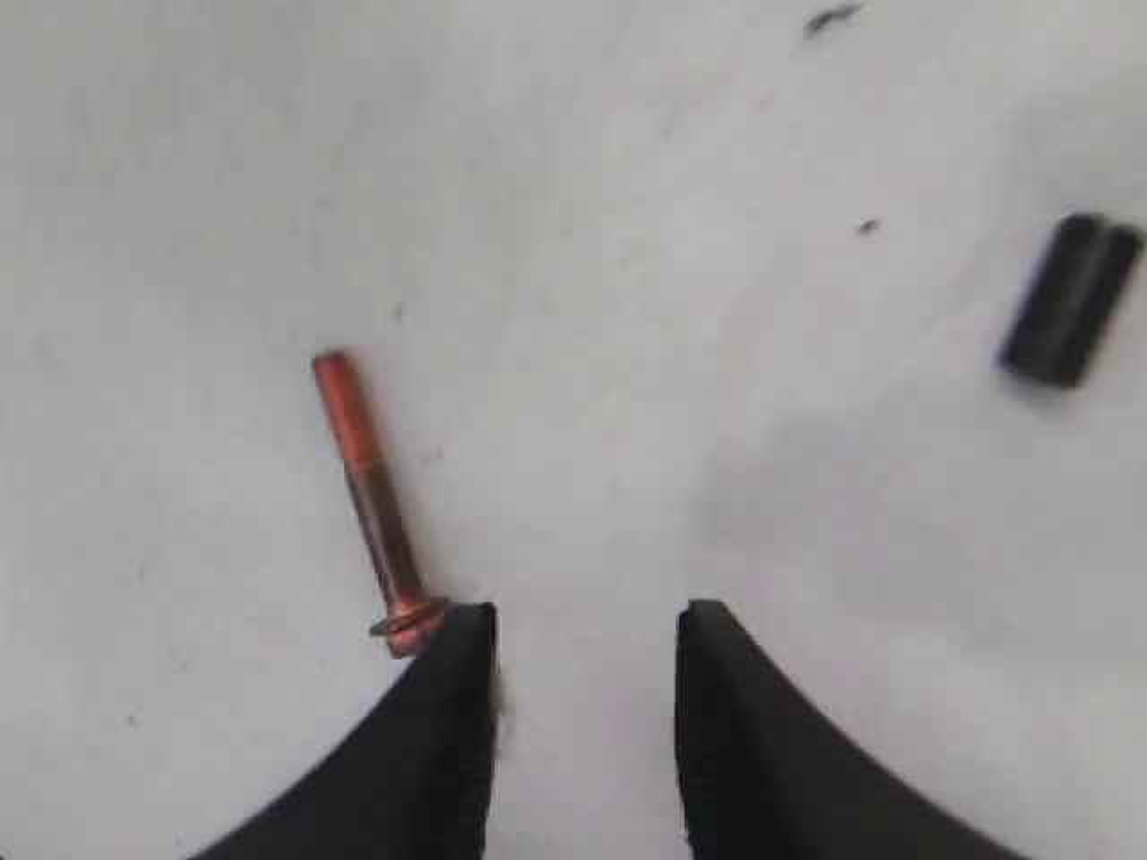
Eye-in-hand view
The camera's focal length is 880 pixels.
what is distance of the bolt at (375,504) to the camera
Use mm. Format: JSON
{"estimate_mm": 209}
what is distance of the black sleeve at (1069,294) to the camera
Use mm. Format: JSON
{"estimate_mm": 179}
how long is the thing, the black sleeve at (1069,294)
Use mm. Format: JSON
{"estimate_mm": 36}
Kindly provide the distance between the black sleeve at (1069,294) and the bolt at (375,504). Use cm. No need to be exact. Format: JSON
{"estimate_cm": 16}
